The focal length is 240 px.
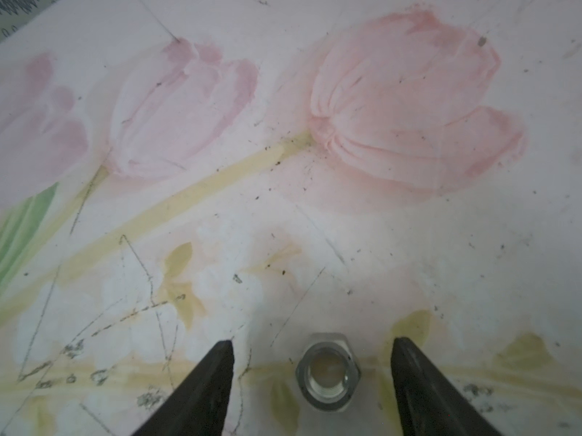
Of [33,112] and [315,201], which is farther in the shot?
[33,112]

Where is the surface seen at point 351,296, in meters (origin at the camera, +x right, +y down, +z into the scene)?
(0.028, 0.033, 0.108)

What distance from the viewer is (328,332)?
0.11 meters

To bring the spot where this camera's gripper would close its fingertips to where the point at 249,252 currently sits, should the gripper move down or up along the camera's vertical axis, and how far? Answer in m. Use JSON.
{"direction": "up", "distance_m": 0.034}

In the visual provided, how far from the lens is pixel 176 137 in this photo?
0.15 metres

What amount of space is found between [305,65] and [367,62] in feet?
0.12

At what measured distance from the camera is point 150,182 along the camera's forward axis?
14.5cm

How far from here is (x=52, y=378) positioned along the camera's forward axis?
0.13 meters

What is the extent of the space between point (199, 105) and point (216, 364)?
13.3 cm

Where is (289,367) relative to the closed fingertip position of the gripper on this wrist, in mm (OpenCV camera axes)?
(-9, 11, 11)

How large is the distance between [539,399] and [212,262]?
0.14m

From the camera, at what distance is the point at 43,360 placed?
12.9cm

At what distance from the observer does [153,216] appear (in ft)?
0.46

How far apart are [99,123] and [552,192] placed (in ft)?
0.83

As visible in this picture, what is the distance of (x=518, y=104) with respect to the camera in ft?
0.38

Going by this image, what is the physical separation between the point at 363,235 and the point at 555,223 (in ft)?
0.27

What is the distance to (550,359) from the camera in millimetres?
88

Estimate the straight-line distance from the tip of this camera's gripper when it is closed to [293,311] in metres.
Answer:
0.02

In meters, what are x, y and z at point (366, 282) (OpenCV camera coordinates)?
(0.034, 0.027, 0.108)

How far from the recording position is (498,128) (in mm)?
114

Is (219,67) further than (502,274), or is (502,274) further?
(219,67)

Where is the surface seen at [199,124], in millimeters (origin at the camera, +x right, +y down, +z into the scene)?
(-53, -52, 150)

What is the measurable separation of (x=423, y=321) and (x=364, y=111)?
0.333 ft

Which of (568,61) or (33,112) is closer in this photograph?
(568,61)

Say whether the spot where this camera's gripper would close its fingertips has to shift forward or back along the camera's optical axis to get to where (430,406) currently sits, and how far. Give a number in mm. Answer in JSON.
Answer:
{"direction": "back", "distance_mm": 30}
